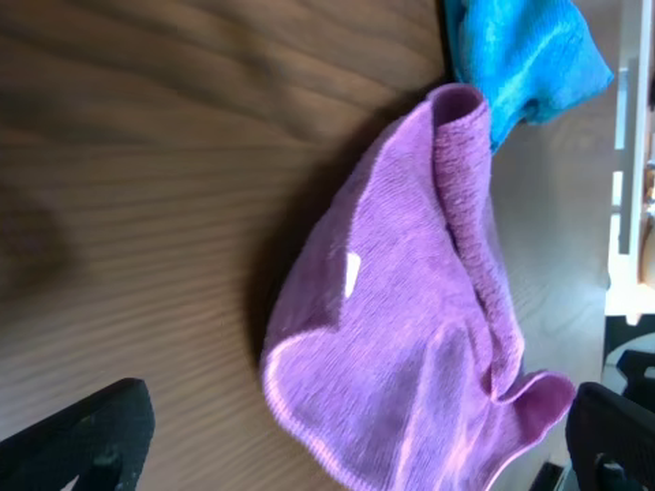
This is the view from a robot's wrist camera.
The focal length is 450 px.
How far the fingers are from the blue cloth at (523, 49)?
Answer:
around 0.228m
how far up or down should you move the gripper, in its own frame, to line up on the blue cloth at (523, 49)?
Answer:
up 0.063m
